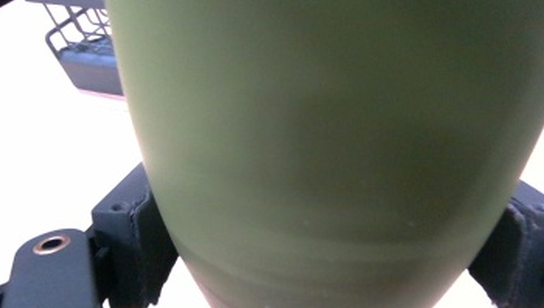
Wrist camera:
is the camera less than 0.89 inches away from the green bottle at column 352, row 131
Answer yes or no. -> No.
How much more distant from the viewpoint is point column 115, row 140 than point column 125, row 268? -> Approximately 9.4 inches.
The green bottle at column 352, row 131 to point column 125, row 268, how far? -> Just about 2.3 inches.
i need the depth for point column 485, row 147 -> Its depth is about 1.8 inches.
Which lies at a shorter distance from the camera: point column 2, row 106 or point column 400, row 10? -> The nearer one is point column 400, row 10.
Judging from the image, how far is point column 2, row 106 from point column 52, row 49? -> roughly 3.6 inches
If you stretched a string from point column 31, row 153 straight to point column 115, row 140, how long would it be? -> Looks like 3.0 inches.
